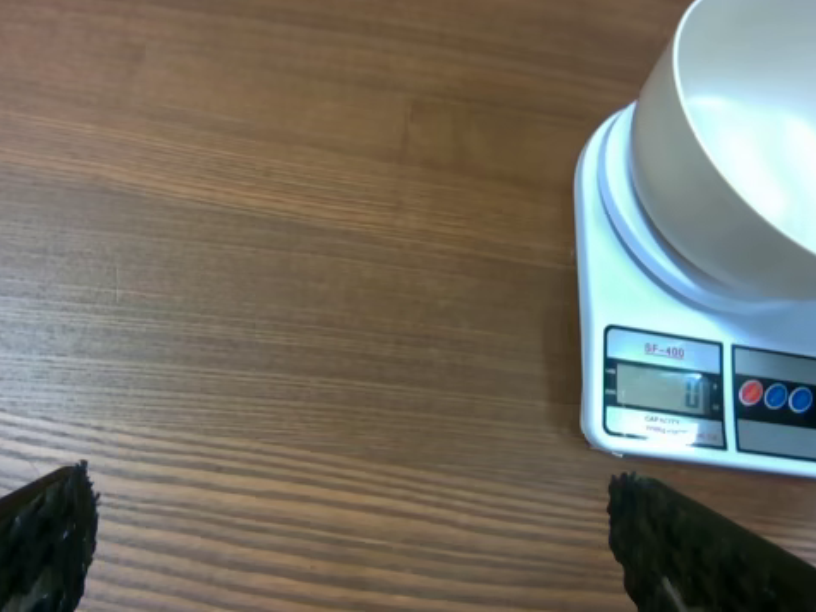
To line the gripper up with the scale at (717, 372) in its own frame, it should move 18.1 cm right and 8.5 cm down.
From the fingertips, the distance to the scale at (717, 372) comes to 26.3 cm.
